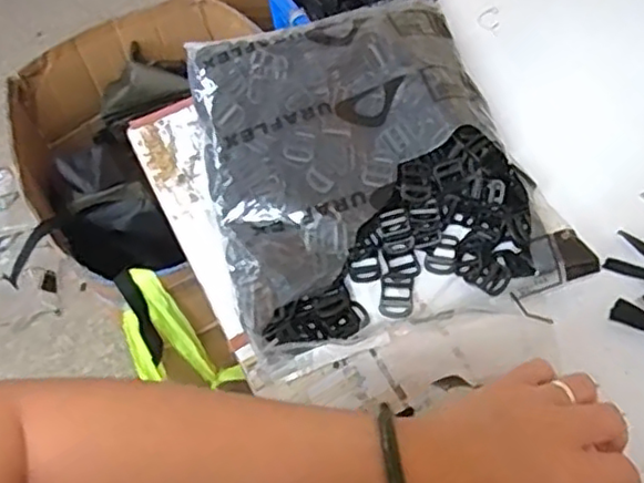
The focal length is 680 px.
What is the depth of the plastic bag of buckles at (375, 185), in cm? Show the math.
Opposite edges: (327, 18), (418, 323)
Actual span ≈ 27.9 cm
Span in the image = √((418 − 327)² + (323 − 18)²) = 318 px
Depth = focal length × actual span / span in the image = 680 × 27.9 / 318 = 59.7 cm
